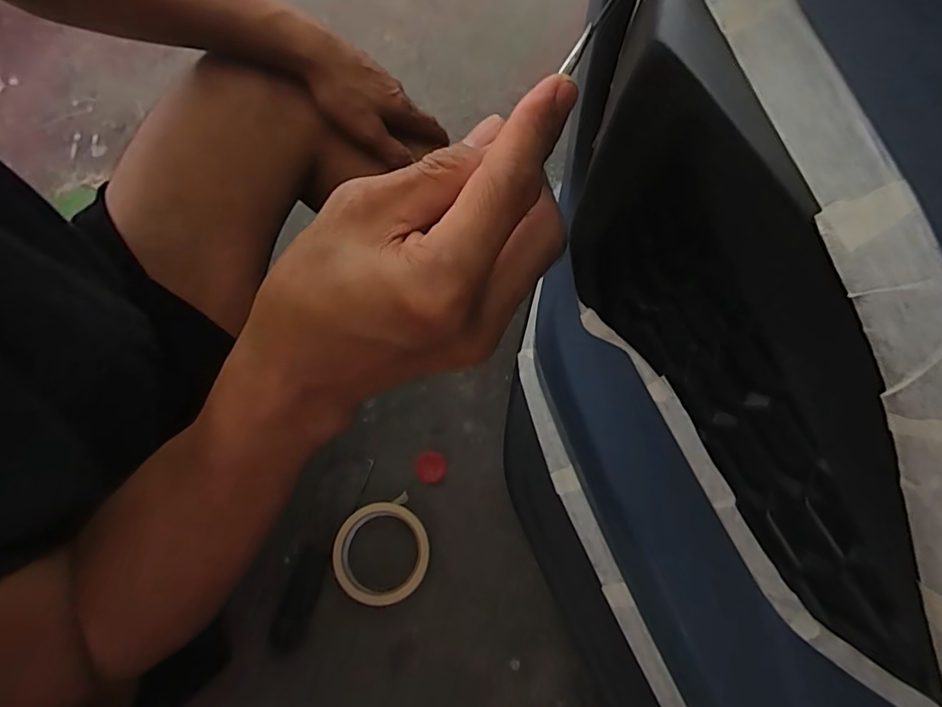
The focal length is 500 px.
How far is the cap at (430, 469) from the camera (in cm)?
56.5
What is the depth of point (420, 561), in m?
0.520
